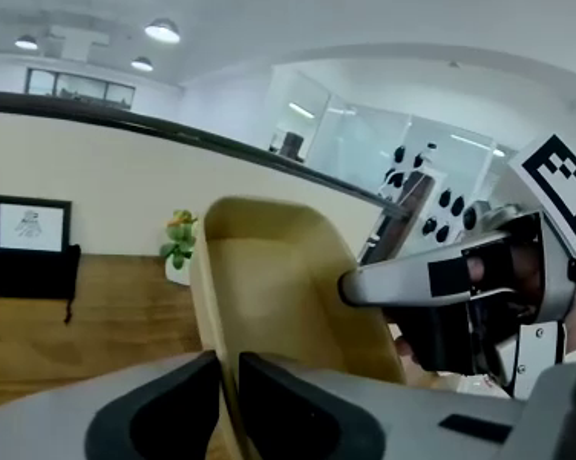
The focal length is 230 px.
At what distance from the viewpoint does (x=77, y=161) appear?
0.923 ft

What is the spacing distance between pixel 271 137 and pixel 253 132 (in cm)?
27.7

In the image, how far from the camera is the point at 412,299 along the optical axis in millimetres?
116

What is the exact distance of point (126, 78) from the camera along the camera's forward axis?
4030 millimetres

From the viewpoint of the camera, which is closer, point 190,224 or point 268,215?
point 268,215

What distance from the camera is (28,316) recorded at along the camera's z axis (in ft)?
0.59

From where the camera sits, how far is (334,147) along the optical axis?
4.00 meters

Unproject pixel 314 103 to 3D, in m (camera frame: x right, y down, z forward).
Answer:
(0.509, -2.068, 3.648)

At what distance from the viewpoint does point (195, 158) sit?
427 millimetres

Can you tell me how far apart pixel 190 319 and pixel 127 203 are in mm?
256

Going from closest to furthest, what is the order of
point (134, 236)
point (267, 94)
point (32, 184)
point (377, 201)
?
point (32, 184)
point (134, 236)
point (377, 201)
point (267, 94)

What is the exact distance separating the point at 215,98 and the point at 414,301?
15.429 ft

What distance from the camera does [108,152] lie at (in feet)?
1.03

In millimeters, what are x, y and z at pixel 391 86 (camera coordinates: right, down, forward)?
(1617, -2088, 3165)

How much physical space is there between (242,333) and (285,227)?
82mm

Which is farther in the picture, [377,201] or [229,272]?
[377,201]

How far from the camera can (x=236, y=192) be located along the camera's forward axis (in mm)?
526

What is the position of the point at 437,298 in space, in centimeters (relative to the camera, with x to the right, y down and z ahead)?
(7.7, 3.3, 11.1)

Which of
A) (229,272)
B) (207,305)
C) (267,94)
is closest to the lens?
(207,305)

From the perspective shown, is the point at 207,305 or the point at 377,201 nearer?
the point at 207,305

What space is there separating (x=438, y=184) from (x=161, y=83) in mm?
6003

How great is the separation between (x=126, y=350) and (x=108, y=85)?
20.884 feet

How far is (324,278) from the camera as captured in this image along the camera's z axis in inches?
6.90
